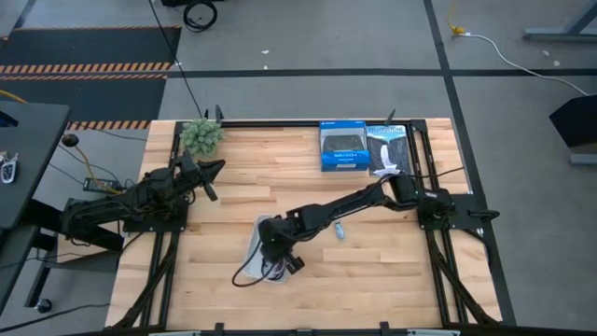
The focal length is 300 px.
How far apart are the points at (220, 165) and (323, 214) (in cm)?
36.6
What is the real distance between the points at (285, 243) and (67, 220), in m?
0.645
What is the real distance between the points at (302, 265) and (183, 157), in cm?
46.5
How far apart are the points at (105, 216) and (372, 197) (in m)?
0.782
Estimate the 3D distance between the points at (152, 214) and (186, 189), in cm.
14.3
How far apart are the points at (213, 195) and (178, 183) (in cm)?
10.7
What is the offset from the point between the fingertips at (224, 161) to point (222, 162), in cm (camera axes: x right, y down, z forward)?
-0.3, 0.3, -1.0
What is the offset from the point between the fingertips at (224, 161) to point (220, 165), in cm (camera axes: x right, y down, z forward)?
-0.7, 1.2, -1.7
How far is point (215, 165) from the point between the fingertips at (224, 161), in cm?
2.8
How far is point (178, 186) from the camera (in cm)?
85.9
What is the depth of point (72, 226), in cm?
84.2
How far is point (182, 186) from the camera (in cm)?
85.5
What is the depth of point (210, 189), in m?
0.850
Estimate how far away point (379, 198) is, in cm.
69.9
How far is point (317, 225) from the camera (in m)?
0.753
